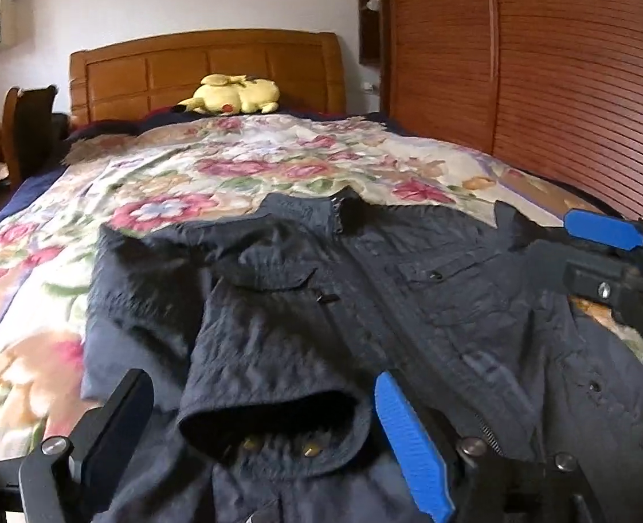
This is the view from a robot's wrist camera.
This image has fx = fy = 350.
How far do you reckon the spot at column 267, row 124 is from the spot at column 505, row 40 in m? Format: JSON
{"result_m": 1.02}
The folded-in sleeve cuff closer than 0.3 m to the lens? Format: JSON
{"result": true}
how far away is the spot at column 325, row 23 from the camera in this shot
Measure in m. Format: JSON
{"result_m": 1.65}
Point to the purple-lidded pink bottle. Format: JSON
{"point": null}
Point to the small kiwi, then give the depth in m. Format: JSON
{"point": null, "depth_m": null}
